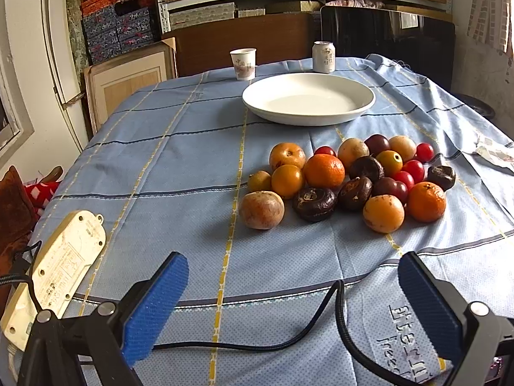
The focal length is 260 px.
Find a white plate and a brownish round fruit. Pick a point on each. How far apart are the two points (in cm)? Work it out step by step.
White plate: at (290, 99), depth ≈ 52.9 cm
Brownish round fruit: at (262, 208), depth ≈ 23.8 cm
Offset in the image plane ≈ 20.4 cm
Depth offset = 52.9 - 23.8 = 29.1 cm
Distance = √(offset in the image plane² + depth offset²) = √(20.4² + 29.1²) = 35.5 cm
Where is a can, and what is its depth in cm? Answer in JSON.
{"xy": [322, 49], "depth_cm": 65.0}
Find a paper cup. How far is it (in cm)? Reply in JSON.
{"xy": [244, 63], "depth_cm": 64.3}
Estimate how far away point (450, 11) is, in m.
1.304
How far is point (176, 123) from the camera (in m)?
0.477
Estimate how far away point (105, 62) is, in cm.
117.4
